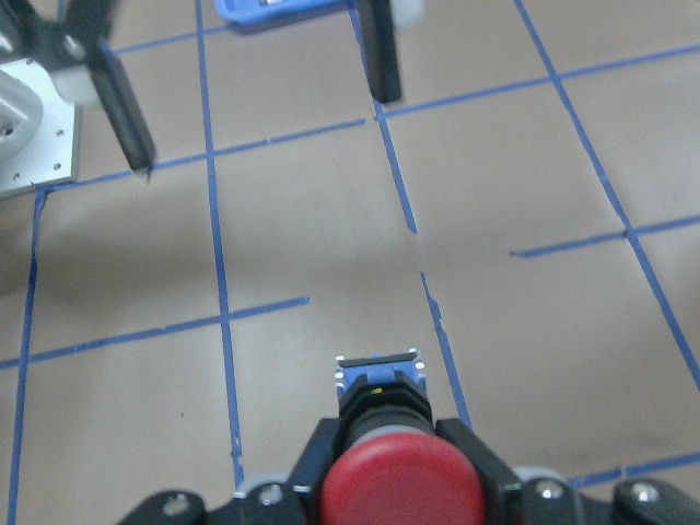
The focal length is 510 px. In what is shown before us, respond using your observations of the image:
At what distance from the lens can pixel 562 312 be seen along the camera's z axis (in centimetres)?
55.0

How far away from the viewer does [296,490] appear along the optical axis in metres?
0.11

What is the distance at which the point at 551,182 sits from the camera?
61.5 cm

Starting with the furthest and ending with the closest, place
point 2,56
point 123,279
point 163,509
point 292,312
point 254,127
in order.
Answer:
point 254,127 > point 123,279 > point 292,312 > point 2,56 > point 163,509

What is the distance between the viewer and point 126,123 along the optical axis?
24.6 centimetres

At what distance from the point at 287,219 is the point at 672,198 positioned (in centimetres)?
45.6

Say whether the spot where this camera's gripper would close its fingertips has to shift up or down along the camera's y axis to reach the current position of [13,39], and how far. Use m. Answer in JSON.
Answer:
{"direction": "up", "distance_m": 0.152}

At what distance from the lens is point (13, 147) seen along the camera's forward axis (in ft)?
2.33

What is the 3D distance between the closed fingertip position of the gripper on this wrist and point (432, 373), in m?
0.39

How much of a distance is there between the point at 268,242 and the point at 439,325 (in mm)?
230

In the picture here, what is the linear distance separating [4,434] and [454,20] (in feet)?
2.58

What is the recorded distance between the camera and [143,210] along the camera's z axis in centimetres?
66.9

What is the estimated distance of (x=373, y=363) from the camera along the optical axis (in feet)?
0.61

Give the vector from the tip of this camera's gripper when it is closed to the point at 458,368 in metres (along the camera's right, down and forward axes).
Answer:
(0.101, 0.054, 0.380)

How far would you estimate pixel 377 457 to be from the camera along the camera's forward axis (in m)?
0.12

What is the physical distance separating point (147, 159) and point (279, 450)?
367mm

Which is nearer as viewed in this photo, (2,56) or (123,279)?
(2,56)

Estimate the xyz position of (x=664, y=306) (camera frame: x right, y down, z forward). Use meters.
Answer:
(0.332, 0.047, 0.540)

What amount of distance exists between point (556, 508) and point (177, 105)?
75.2 cm

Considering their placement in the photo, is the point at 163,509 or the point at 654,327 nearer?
the point at 163,509

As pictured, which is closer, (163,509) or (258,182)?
(163,509)

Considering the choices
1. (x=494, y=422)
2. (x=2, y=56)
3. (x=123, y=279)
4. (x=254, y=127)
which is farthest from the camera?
(x=254, y=127)

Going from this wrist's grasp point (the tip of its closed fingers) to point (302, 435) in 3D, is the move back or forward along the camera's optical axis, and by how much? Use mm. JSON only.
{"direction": "forward", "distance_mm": 371}

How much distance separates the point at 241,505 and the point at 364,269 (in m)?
0.49

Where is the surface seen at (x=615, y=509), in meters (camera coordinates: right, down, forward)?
(0.054, 0.050, 0.103)

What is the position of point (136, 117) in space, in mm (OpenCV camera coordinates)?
(-108, -73, 255)

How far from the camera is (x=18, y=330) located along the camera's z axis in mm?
618
